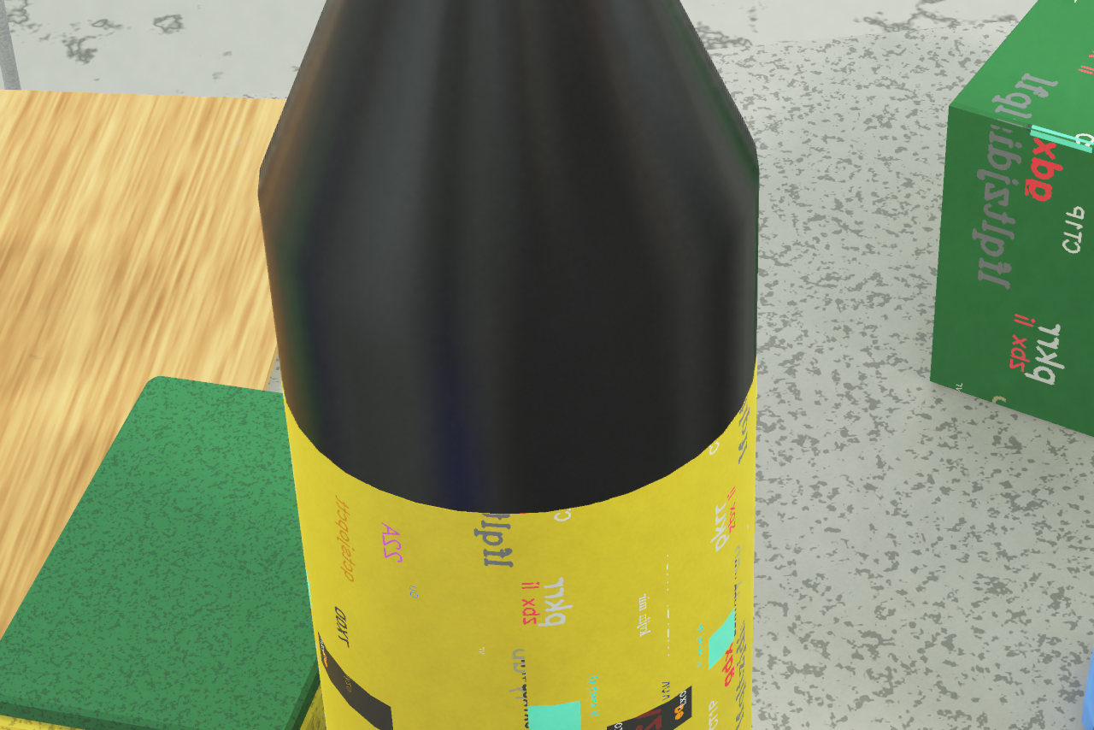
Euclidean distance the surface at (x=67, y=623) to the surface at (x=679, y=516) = 0.178 metres
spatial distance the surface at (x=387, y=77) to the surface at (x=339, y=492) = 0.073 metres
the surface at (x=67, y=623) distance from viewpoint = 0.552 metres
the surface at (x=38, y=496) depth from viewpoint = 0.635 metres
